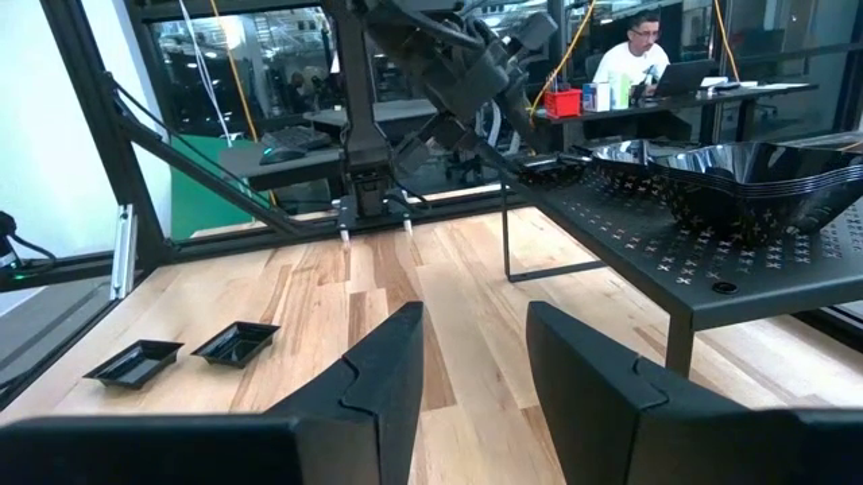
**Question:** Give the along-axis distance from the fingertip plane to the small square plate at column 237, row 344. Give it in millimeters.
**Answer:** Around 288 millimeters.

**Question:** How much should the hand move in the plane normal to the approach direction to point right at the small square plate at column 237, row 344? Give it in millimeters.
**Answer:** 223 millimeters to the left and 196 millimeters down.

